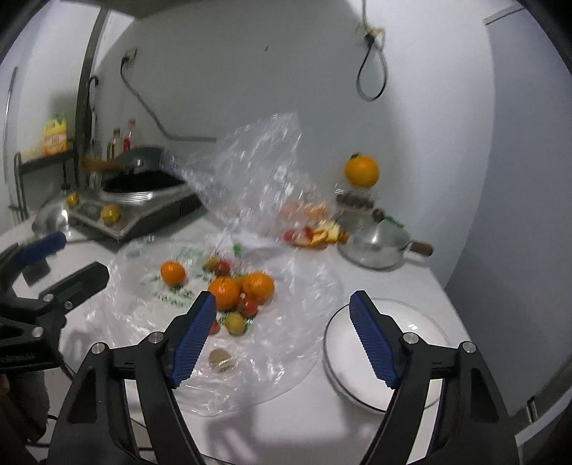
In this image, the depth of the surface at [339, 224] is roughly 0.452 meters.
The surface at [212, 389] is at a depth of 0.172 meters.
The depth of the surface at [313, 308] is 0.273 meters.
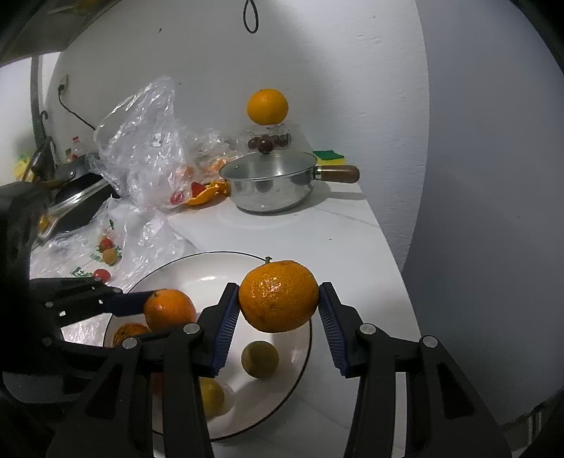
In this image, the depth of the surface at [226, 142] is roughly 0.474 meters.
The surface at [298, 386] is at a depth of 0.126 meters.
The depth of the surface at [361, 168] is 0.583 meters.
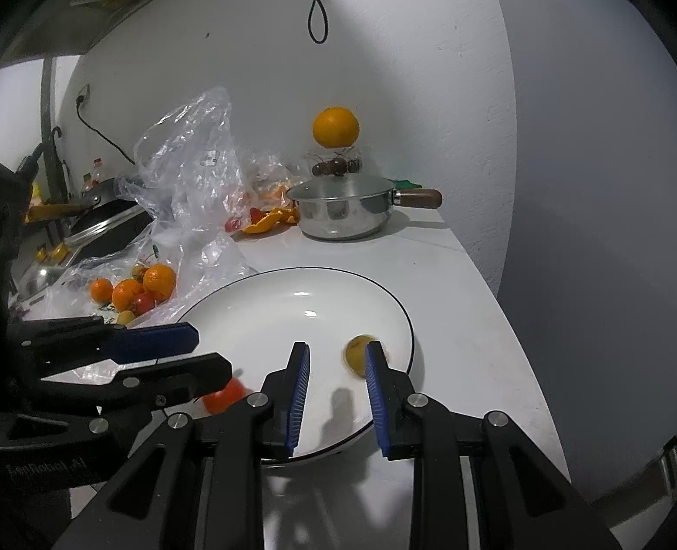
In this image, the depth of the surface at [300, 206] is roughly 0.364 meters.
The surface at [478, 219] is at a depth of 0.633 meters.
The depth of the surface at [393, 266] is 0.298 meters.
